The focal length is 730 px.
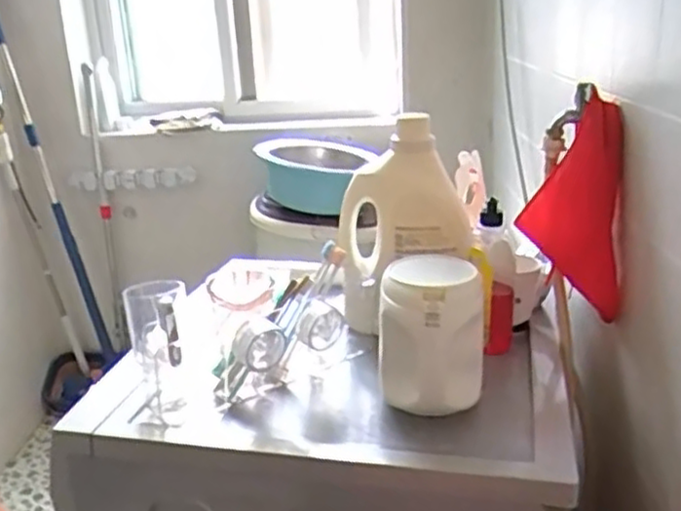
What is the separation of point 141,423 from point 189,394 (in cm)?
7.0

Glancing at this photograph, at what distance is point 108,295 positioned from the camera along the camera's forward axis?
232.5 centimetres

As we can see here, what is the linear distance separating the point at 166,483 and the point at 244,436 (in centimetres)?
10.4

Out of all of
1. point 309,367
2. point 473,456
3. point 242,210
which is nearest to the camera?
point 473,456

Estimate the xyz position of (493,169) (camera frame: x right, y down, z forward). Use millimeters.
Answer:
(352, -199, 1674)

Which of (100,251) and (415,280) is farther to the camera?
(100,251)

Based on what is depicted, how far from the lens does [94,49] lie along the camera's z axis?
225.0 centimetres

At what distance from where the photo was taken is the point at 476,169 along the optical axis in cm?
109.5

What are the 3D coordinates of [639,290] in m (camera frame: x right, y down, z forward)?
(0.384, 0.044, 0.929)

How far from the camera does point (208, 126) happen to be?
217.3 cm

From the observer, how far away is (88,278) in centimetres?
228.7

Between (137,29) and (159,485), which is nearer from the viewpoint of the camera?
(159,485)

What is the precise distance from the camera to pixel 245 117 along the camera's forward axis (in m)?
2.236

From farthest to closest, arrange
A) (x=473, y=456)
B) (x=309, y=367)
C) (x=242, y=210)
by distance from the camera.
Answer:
(x=242, y=210), (x=309, y=367), (x=473, y=456)

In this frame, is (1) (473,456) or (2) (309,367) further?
(2) (309,367)

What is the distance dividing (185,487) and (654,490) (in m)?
0.565

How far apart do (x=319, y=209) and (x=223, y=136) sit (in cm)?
40.8

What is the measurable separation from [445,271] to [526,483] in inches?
9.56

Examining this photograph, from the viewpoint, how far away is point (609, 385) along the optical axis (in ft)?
3.295

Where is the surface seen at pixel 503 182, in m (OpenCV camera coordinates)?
(0.368, -0.164, 1.644)

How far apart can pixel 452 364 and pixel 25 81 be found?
1.813 meters

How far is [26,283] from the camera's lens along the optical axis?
2223mm

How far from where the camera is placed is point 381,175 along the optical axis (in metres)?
0.974
